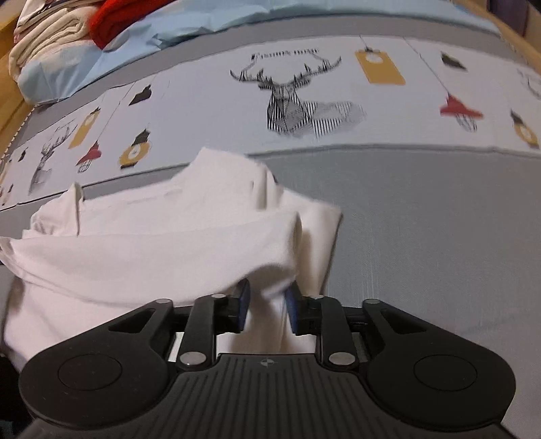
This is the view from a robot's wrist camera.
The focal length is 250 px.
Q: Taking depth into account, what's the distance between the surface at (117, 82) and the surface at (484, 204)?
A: 0.80 m.
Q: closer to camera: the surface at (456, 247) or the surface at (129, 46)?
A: The surface at (456, 247).
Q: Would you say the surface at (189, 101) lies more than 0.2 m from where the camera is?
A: Yep.
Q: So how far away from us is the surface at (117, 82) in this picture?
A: 0.52 m.
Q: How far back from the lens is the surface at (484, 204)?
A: 0.19 m.
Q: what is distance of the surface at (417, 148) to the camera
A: 0.24 m.
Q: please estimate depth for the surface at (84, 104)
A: 0.53 m.
